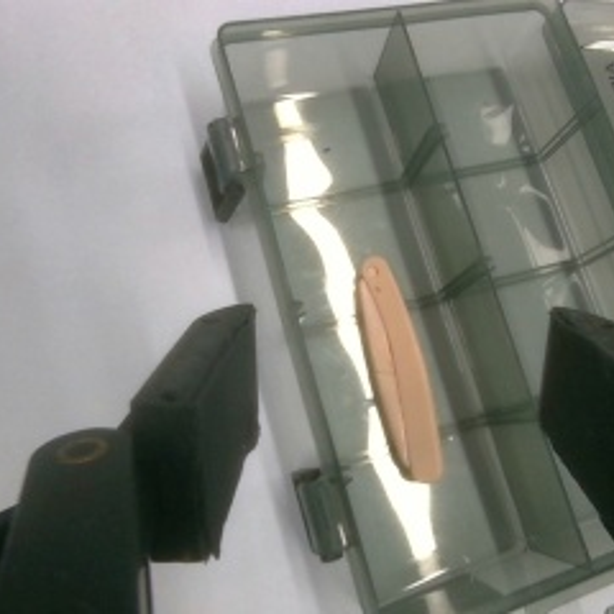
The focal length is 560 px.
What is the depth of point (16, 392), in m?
0.179
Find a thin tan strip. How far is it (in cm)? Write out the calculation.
Pixel: (397, 369)
Opposite edges: (372, 256), (422, 481)
Apparent size = √((422 − 372)² + (481 − 256)²) = 230 px
True size ≈ 8.0 cm
Distance = focal length × true size / apparent size = 560 × 8.0 / 230 = 19.5 cm
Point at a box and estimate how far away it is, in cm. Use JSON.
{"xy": [474, 254], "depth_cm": 18.1}
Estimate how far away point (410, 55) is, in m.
0.193
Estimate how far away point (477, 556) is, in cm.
19.3
